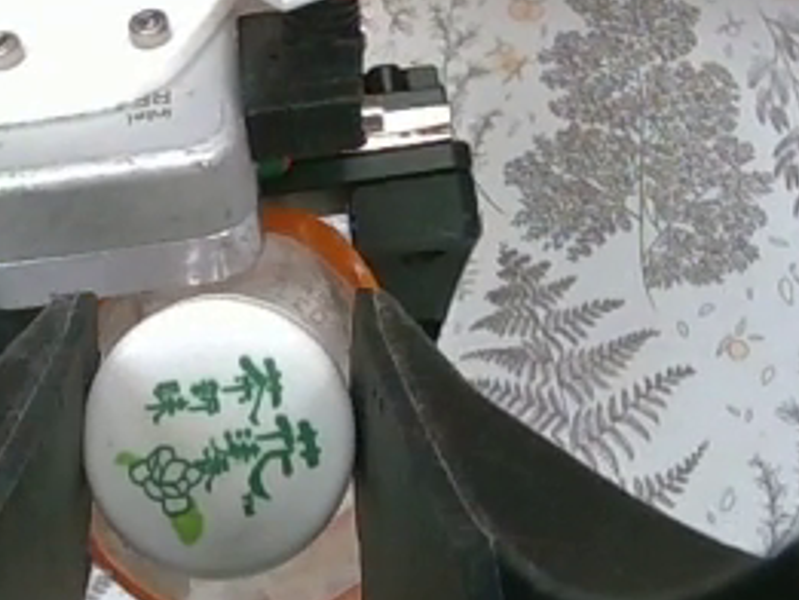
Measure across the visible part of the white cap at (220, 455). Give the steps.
True span ≈ 3.0 cm
Edges: (220, 295), (220, 577)
Span in pixels = 577 - 295 = 282 px
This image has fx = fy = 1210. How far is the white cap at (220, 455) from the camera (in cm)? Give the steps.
Depth = focal length × true span / span in pixels = 1210 × 3.0 / 282 = 12.9 cm
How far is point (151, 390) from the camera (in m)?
0.125
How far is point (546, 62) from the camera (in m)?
0.540
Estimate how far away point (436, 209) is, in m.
0.204
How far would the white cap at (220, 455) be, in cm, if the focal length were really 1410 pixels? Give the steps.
Depth = focal length × true span / span in pixels = 1410 × 3.0 / 282 = 15.0 cm
